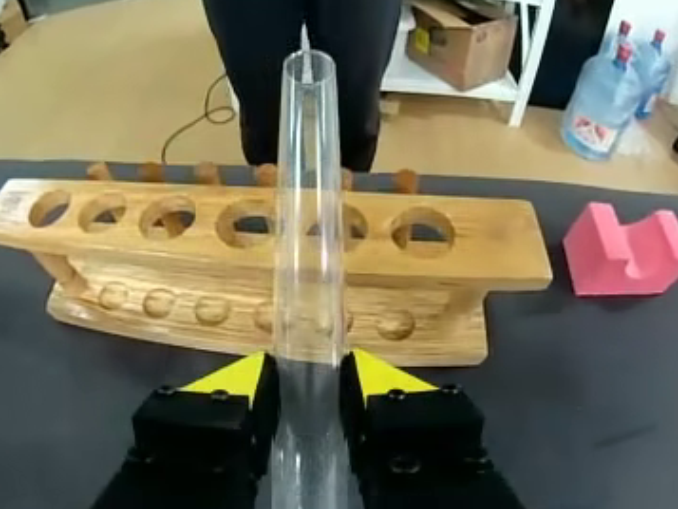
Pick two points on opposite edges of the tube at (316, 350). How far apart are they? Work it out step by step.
True span ≈ 1.9 cm
Opposite edges: (274, 350), (344, 350)
Span in the image = 344 - 274 = 70 px
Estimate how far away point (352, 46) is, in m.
0.655
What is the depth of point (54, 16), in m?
2.830
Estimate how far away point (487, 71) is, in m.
1.371
